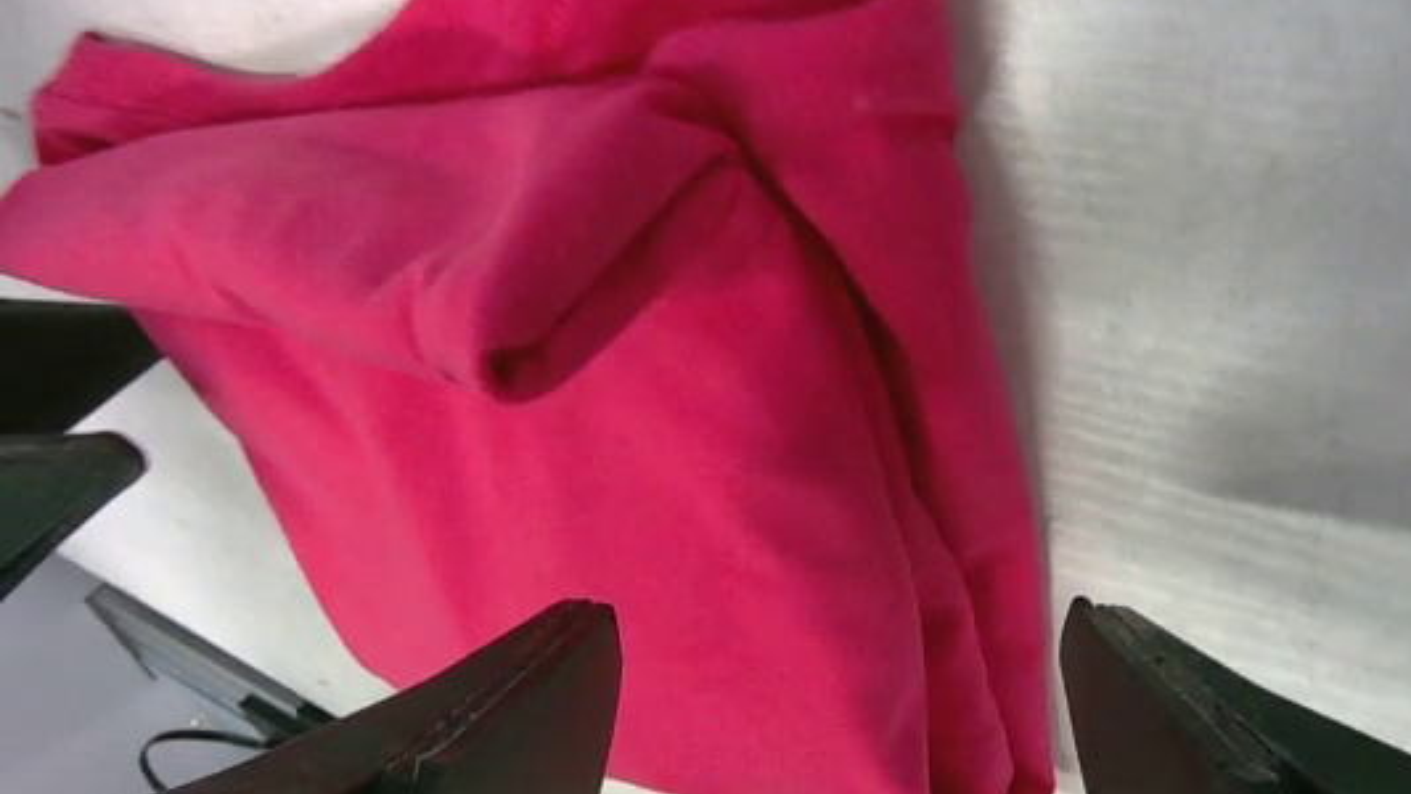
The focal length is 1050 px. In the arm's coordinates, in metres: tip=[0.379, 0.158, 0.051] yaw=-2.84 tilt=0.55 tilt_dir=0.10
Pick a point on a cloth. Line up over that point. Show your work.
Cloth: at (573, 292)
Going straight down, the gripper lands at: (892, 513)
Gap right in the image ≈ -0.029 m
Gap up in the image ≈ 0.048 m
Image right, in the arm's axes = (cos(yaw), sin(yaw)) = (cos(-2.84), sin(-2.84)) = (-0.955, -0.297)
Image up, in the arm's axes = (-sin(yaw), cos(yaw)) = (0.297, -0.955)
Move = gap right × image right + gap up × image up = -0.029 × (-0.955, -0.297) + 0.048 × (0.297, -0.955) = (0.042, -0.037) m
Target = tip + move = (0.379, 0.158) + (0.042, -0.037) = (0.421, 0.121) m
Length of the move = √(0.042² + (-0.037)²) = 0.056 m
Lined up already (within 0.02 m)? 0.056 ≥ 0.02, so no
